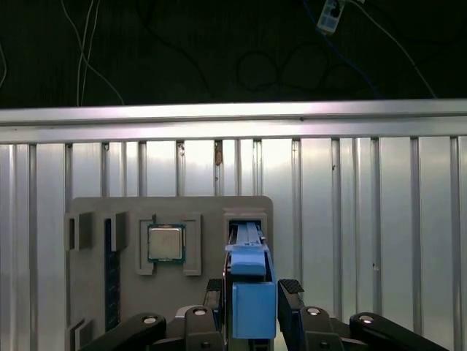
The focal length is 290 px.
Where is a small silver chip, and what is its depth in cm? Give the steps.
Location: (166, 239)
Edges: (148, 243), (182, 243)
Apparent size = 182 - 148 = 34 px
Real size ≈ 3.4 cm
Distance = focal length × real size / apparent size = 290 × 3.4 / 34 = 29.0 cm
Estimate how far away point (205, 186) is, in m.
0.298
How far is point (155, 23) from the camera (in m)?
1.141
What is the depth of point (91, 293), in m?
0.295
